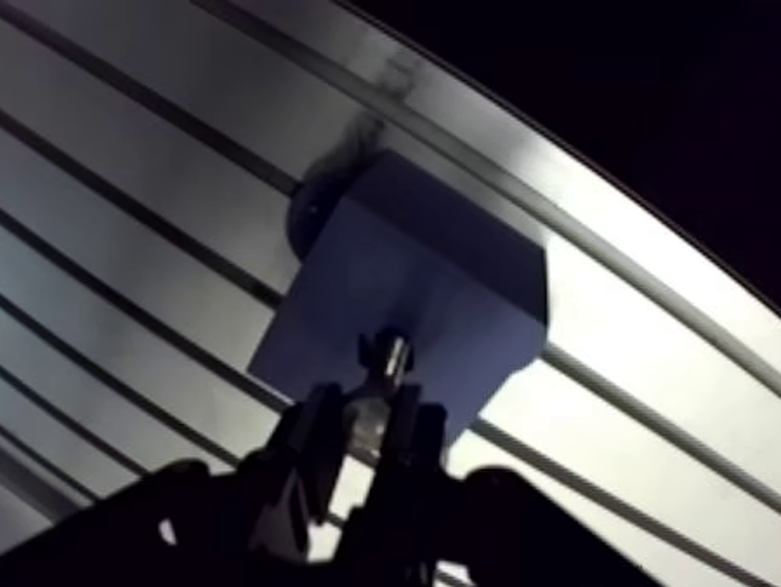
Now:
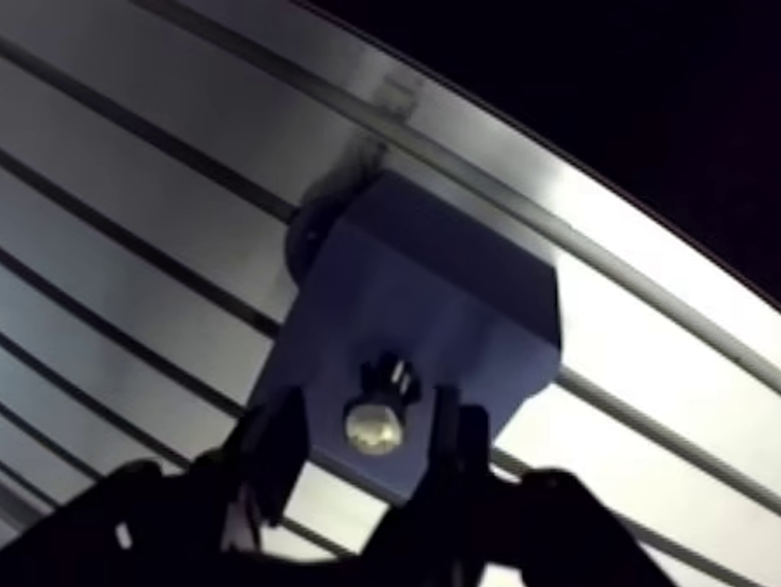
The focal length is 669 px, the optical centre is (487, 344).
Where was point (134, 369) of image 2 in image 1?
[133, 332]
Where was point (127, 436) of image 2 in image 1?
[122, 398]
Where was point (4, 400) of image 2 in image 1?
[2, 361]
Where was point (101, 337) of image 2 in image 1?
[101, 301]
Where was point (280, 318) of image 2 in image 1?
[282, 290]
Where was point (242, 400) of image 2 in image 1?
[240, 366]
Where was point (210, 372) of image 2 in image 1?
[210, 339]
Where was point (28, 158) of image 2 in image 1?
[35, 125]
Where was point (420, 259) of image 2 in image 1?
[418, 237]
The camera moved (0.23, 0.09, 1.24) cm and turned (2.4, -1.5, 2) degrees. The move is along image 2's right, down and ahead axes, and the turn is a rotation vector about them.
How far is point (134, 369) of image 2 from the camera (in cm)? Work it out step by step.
Match in image 1: (133, 332)
Lens distortion: too large to triangulate
Depth ≈ 29.1 cm
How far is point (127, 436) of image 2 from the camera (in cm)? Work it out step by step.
Match in image 1: (122, 398)
Lens distortion: too large to triangulate
Depth ≈ 30.9 cm
